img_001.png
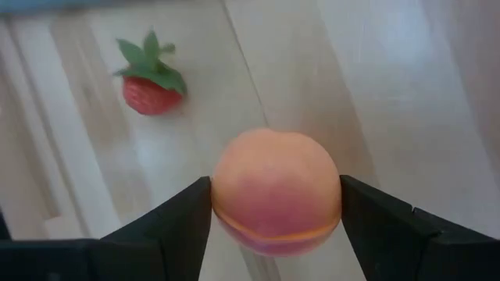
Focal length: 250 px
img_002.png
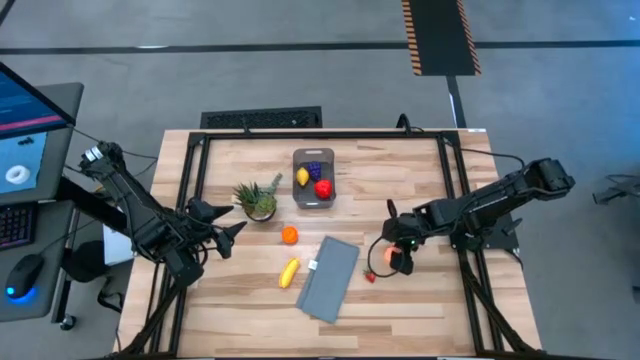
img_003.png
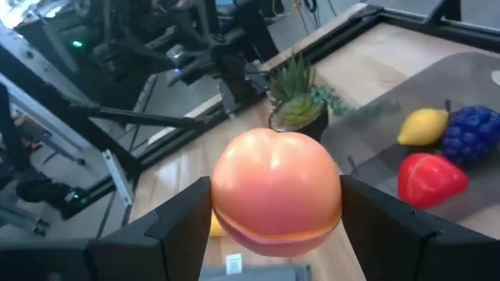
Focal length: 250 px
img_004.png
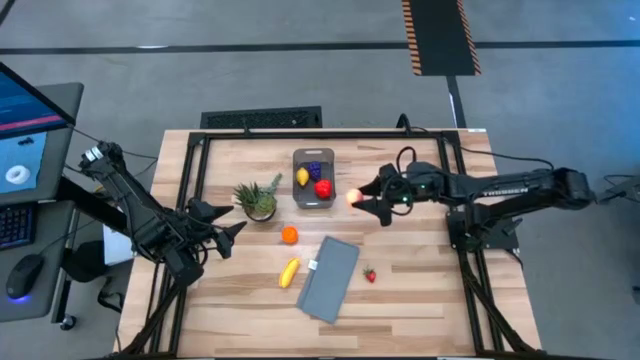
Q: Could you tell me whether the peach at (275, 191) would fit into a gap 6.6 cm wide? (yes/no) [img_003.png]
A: Yes
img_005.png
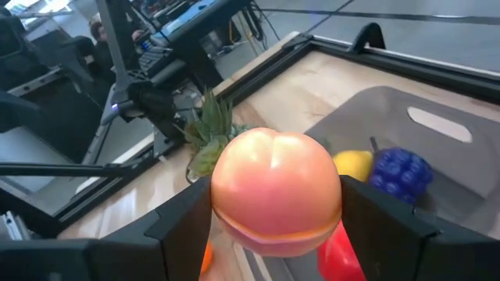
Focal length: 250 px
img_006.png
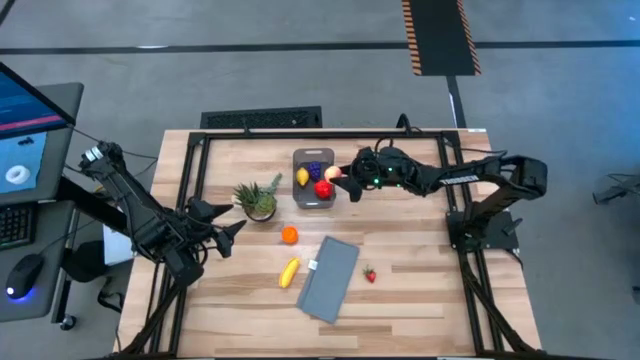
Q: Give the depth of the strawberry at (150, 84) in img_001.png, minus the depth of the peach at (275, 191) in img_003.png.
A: 4.3 cm
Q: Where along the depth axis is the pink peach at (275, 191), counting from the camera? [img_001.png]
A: 8.6 cm
